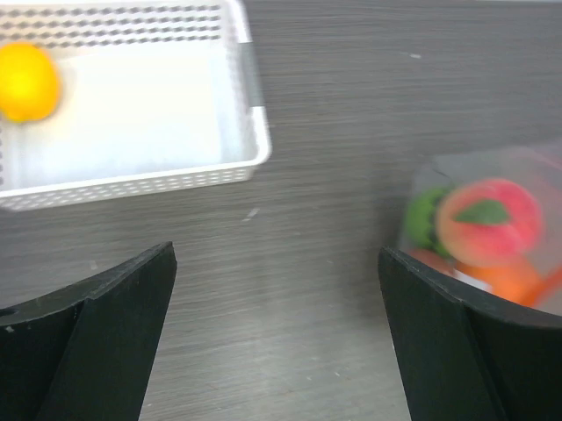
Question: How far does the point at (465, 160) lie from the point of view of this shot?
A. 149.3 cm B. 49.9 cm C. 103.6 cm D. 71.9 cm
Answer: B.

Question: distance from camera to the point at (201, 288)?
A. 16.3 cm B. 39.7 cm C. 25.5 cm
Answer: B.

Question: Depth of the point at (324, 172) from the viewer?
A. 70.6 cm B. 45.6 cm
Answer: B.

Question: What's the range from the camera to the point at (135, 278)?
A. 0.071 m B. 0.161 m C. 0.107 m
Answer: C.

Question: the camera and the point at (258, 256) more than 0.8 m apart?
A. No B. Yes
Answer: A.

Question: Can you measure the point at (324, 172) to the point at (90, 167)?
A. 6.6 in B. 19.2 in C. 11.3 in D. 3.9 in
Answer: C.

